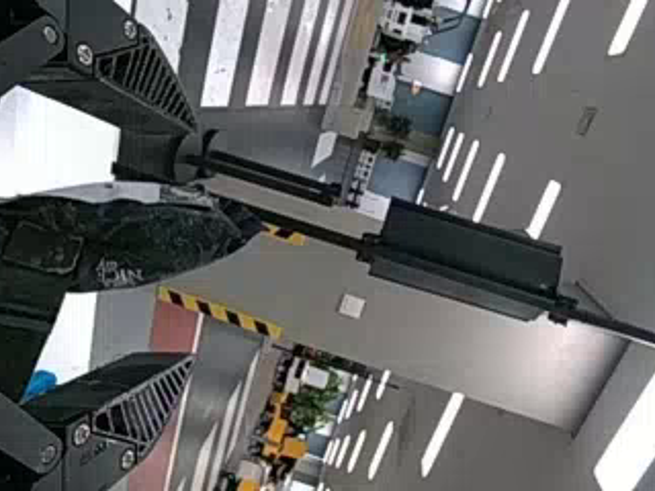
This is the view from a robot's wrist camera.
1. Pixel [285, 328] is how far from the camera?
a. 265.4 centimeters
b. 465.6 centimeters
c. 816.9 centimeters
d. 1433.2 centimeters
a
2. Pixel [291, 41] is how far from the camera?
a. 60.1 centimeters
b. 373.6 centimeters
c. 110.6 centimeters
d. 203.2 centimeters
b
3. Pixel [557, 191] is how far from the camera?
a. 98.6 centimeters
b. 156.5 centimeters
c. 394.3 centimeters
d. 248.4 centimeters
c
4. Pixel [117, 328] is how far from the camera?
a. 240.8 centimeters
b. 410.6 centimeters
a
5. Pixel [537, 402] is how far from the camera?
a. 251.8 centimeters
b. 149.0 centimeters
a
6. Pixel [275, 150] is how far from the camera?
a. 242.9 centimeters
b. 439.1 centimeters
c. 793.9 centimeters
b
